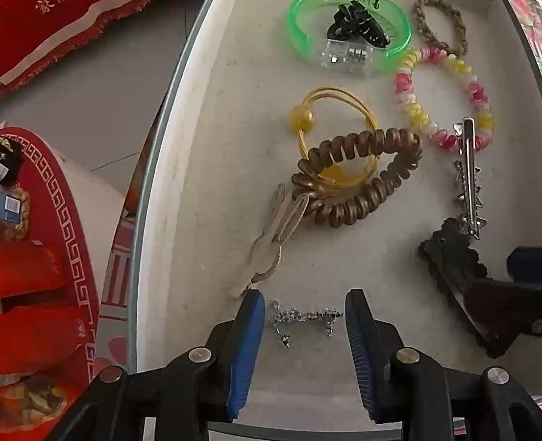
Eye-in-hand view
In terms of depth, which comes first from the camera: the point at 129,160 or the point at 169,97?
The point at 169,97
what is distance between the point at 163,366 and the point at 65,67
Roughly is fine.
Approx. 1212mm
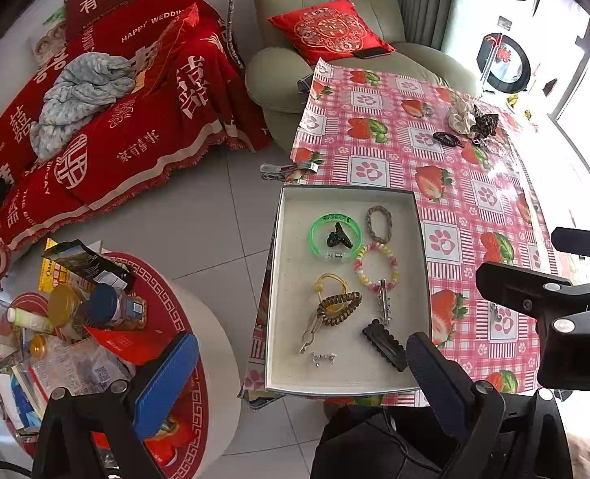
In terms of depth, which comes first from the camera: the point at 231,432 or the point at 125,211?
The point at 231,432
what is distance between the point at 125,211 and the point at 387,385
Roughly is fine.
Approx. 1386mm
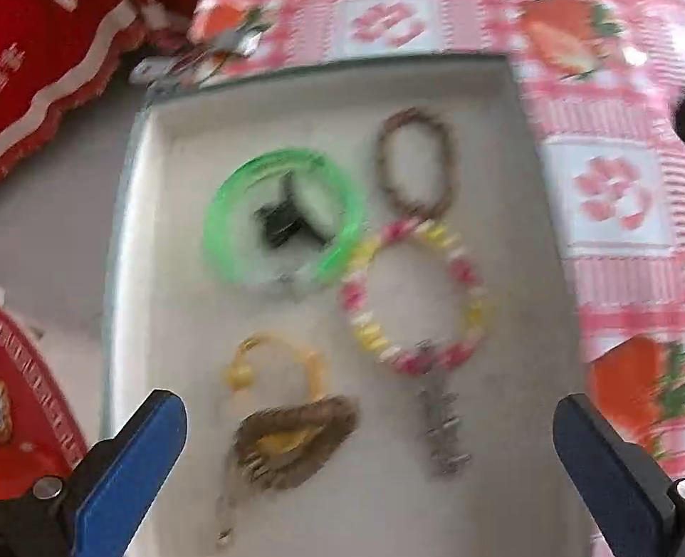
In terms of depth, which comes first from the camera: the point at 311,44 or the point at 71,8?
The point at 311,44
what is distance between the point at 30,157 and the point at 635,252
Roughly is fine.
Approx. 1340mm
